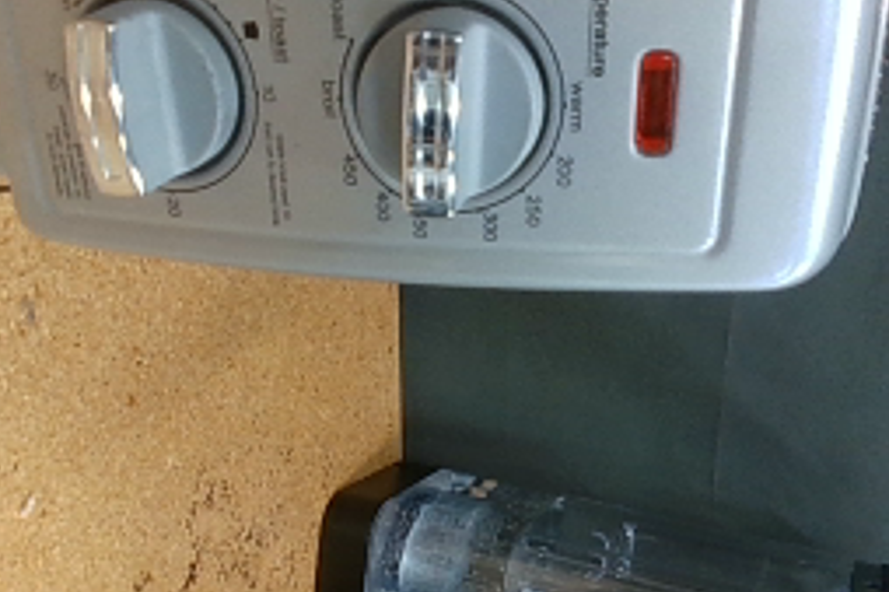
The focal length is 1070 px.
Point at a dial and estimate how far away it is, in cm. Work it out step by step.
Position in the image: (155, 82)
Edges: (133, 1), (177, 177)
Size in pixels = sqrt((177 - 133)^2 + (177 - 1)^2) = 181 px
Real size: about 3.4 cm
Depth = focal length * real size / size in pixels = 1070 * 3.4 / 181 = 20.1 cm
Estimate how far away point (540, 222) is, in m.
0.212
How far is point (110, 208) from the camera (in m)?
0.234
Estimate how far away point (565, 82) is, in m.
0.199
